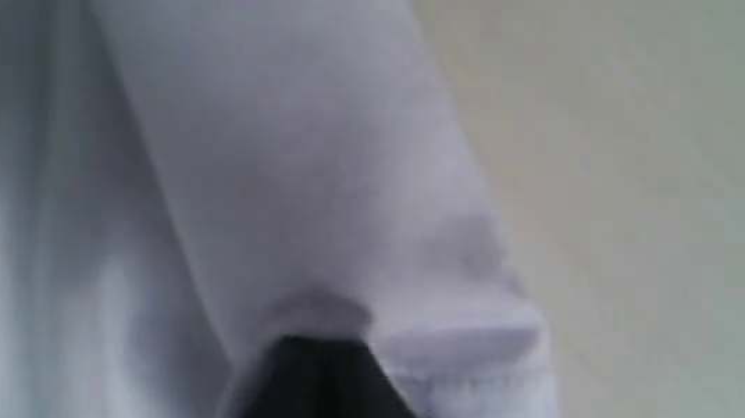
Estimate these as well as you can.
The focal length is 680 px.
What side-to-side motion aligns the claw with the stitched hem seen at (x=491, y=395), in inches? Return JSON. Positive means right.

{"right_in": 1.4}

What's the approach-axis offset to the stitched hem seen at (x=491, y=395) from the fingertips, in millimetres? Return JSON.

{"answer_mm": 14}

